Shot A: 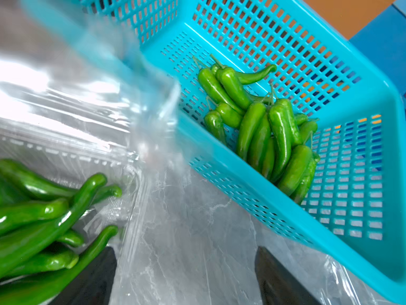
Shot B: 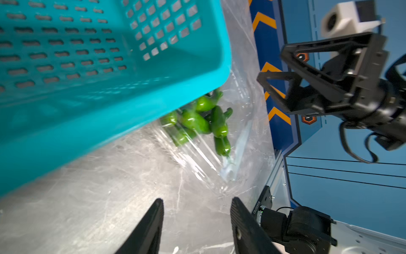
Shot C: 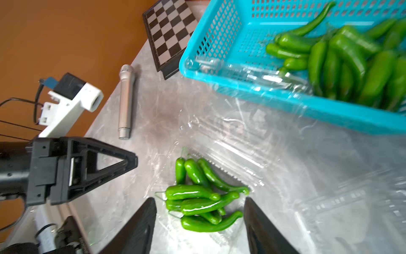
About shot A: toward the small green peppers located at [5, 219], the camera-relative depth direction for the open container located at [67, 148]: closer
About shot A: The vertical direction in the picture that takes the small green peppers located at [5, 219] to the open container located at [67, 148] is up.
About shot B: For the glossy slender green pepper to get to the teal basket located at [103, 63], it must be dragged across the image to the left.
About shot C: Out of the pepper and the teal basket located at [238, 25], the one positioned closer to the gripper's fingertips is the pepper.
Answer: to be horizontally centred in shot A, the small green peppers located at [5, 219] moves right.
